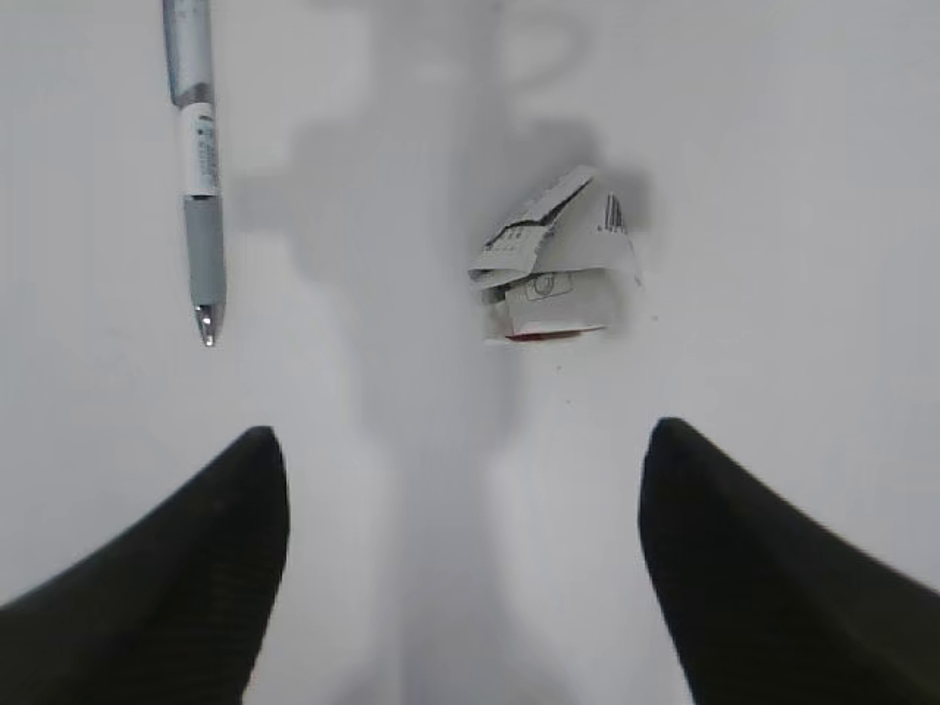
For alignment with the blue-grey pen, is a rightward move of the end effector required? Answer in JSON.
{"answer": false}
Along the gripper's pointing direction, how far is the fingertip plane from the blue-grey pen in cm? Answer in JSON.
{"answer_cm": 17.6}
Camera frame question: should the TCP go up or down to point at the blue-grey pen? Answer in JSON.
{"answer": "up"}
